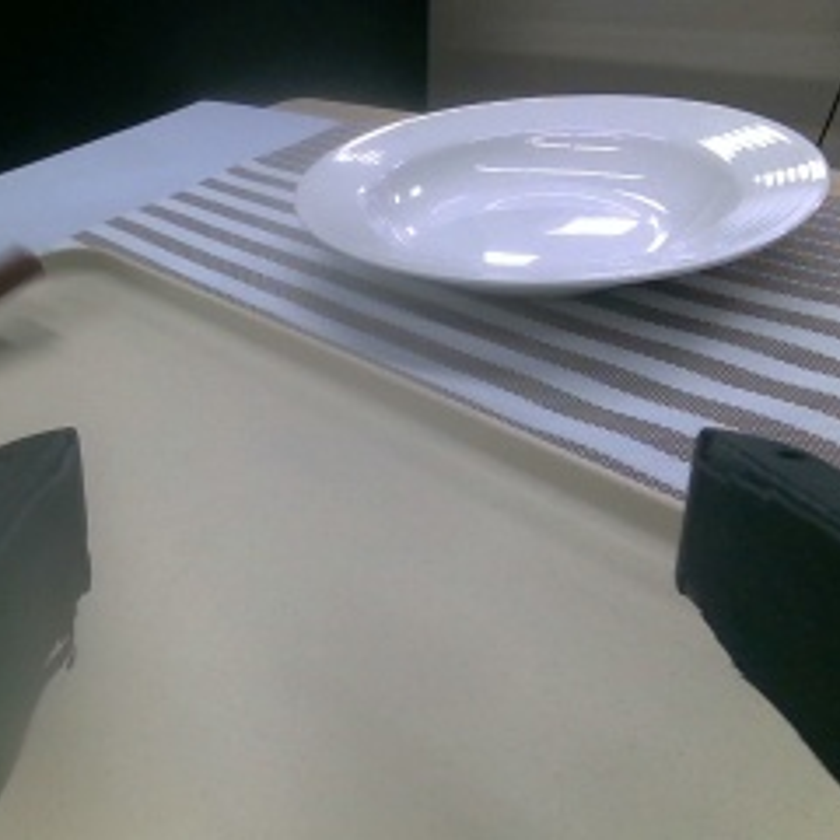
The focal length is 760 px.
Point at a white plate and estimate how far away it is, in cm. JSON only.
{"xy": [568, 194], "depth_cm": 36.3}
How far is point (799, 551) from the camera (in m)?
0.075
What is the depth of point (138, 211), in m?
0.442
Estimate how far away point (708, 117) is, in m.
0.348
